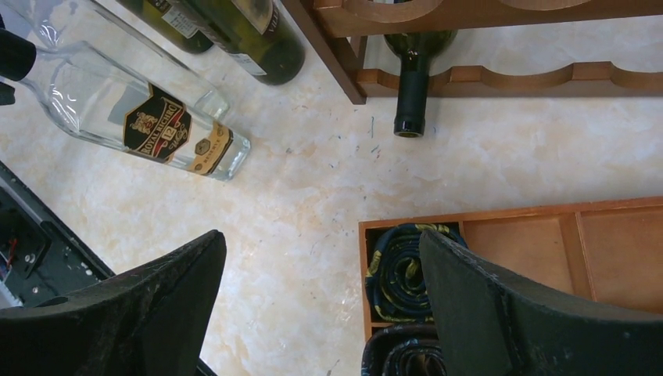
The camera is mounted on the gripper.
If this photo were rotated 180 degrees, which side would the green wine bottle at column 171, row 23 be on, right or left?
right
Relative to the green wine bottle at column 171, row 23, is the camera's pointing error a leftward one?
no
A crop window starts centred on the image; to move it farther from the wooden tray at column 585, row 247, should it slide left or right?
left
